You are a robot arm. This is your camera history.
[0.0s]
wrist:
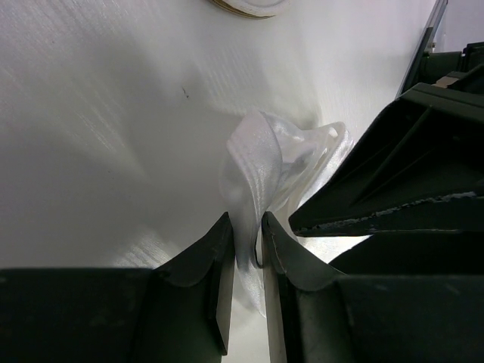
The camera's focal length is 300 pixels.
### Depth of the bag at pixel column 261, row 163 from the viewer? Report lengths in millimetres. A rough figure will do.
126 mm

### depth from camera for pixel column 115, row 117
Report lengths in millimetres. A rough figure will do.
111 mm

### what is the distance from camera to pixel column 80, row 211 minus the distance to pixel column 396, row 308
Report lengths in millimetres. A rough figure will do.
76 mm

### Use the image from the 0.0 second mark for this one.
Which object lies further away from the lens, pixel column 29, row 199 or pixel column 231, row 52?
pixel column 231, row 52

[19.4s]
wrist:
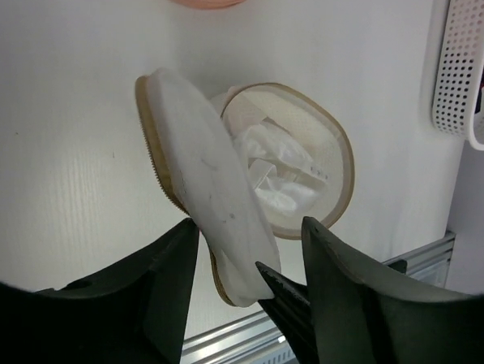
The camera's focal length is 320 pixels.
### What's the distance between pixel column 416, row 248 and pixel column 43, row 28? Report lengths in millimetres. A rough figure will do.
778 mm

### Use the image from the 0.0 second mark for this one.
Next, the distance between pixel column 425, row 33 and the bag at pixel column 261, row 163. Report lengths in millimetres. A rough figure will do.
627 mm

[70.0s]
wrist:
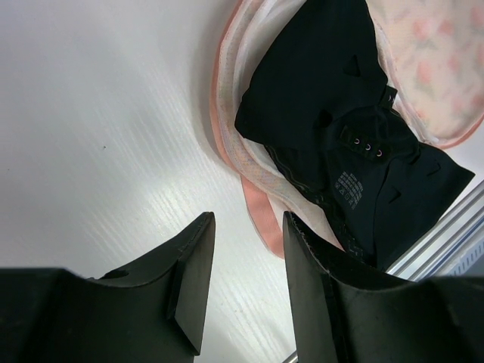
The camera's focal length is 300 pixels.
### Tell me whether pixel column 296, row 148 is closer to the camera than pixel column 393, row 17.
yes

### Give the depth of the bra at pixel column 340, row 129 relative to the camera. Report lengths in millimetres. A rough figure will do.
257 mm

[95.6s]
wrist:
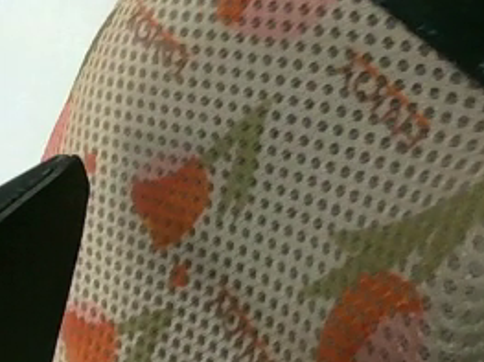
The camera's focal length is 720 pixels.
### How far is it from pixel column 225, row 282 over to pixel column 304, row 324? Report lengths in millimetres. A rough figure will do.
18 mm

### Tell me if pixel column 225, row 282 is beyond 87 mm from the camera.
yes

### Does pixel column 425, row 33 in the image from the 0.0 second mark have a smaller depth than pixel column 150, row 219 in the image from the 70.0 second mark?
no

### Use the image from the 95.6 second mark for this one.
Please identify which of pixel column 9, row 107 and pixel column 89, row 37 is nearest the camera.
pixel column 89, row 37

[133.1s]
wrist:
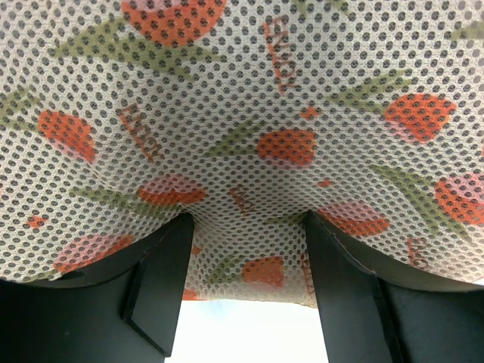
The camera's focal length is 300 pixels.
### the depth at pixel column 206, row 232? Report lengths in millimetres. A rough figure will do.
148 mm

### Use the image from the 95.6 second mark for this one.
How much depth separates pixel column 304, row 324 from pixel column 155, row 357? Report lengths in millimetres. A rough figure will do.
23 mm

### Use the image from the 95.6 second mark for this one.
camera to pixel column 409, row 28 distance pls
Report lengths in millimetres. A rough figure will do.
111 mm

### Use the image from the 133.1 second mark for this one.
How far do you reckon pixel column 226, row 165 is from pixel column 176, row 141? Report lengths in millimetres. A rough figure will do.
23 mm

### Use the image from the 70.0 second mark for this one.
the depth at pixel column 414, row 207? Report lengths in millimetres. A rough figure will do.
312 mm

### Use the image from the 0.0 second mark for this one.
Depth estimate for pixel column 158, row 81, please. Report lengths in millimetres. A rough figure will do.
123 mm

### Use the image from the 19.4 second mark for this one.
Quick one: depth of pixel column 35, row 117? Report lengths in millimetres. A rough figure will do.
297 mm

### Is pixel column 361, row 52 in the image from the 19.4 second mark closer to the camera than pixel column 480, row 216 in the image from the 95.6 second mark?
no

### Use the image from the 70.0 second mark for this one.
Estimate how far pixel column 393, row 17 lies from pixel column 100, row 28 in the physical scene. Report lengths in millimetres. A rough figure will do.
274 mm

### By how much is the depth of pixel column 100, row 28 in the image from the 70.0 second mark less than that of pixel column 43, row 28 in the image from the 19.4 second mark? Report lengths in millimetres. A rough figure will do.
91 mm

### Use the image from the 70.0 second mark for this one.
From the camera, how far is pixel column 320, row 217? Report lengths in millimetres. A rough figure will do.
301 mm

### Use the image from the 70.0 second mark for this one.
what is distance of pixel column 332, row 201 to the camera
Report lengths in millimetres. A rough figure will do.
263 mm

